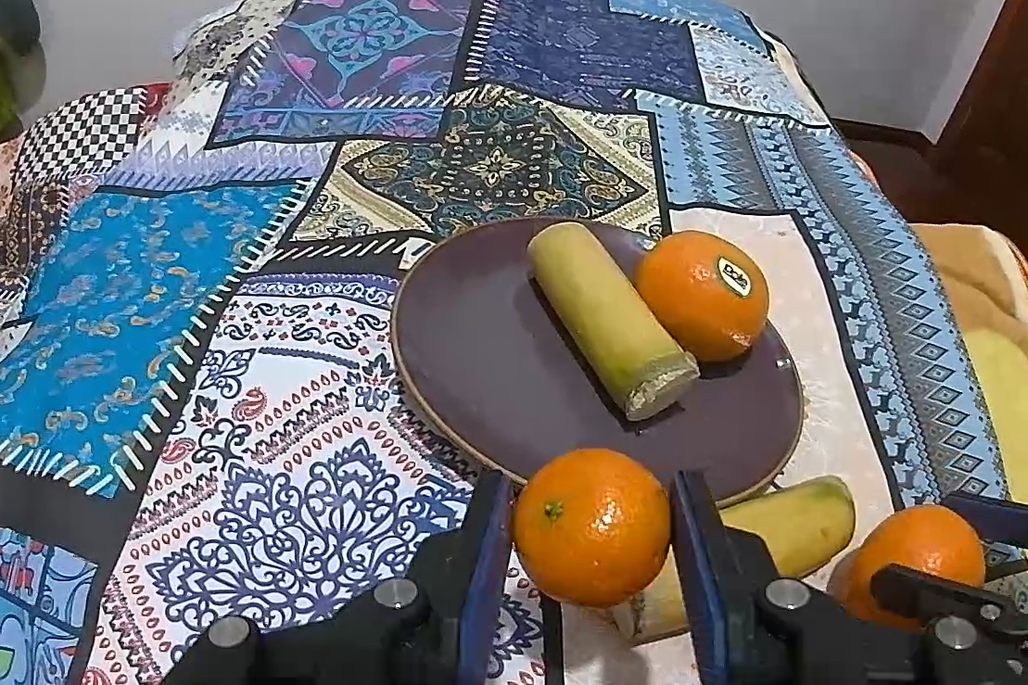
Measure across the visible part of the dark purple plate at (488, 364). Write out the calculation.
Actual size ~ 18.3 cm
Edge pixels: (402, 285), (779, 469)
Size in the image = sqrt((779 - 402)**2 + (469 - 285)**2) = 420 px
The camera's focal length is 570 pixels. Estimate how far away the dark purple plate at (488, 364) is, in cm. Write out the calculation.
Depth = focal length * actual size / size in the image = 570 * 18.3 / 420 = 24.8 cm
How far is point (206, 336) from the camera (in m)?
0.225
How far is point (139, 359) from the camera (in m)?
0.209
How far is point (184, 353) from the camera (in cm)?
21.7
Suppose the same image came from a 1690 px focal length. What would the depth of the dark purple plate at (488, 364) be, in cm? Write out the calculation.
Depth = focal length * actual size / size in the image = 1690 * 18.3 / 420 = 73.6 cm
